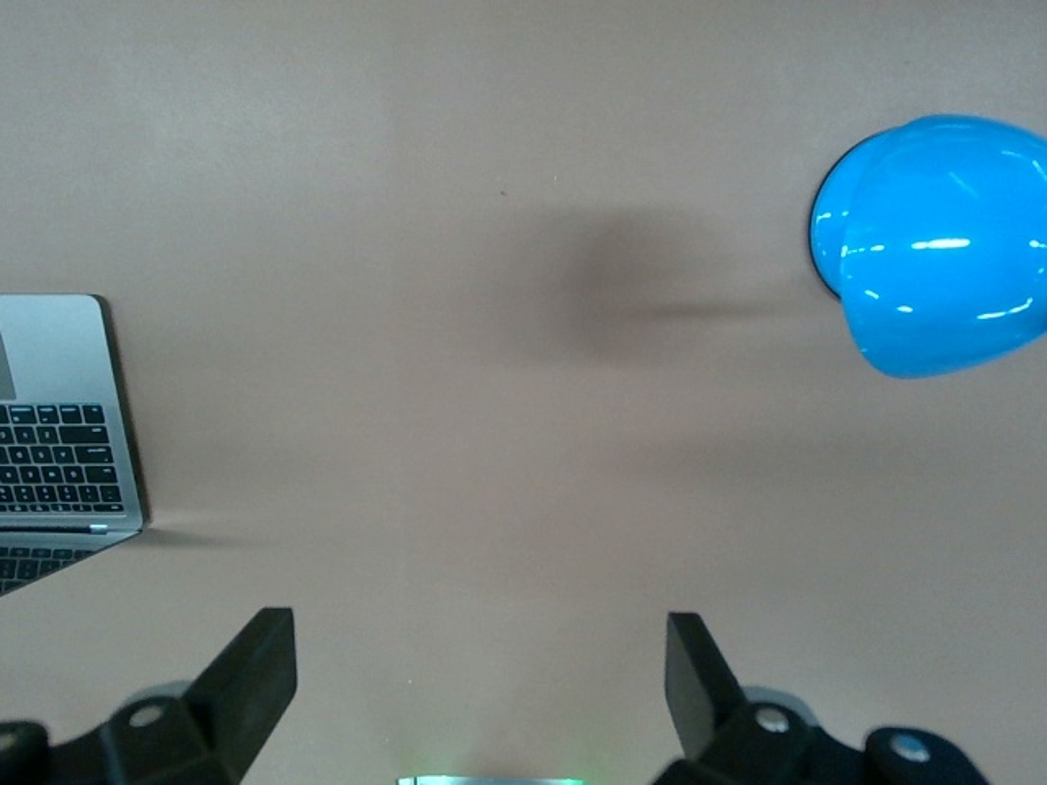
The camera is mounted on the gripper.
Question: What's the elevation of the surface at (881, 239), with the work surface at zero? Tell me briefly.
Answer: Relative to the work surface, the height of the surface at (881, 239) is 9.3 inches.

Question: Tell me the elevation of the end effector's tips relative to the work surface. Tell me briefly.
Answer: The fingertips are 14.7 inches off the work surface.

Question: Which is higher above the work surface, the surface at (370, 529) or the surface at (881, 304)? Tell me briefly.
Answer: The one that's higher is the surface at (881, 304).

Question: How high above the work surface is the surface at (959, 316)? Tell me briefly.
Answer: Measured up from the work surface, the surface at (959, 316) is at 9.9 inches.

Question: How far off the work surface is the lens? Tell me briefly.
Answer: The camera is 20.2 inches above the work surface.

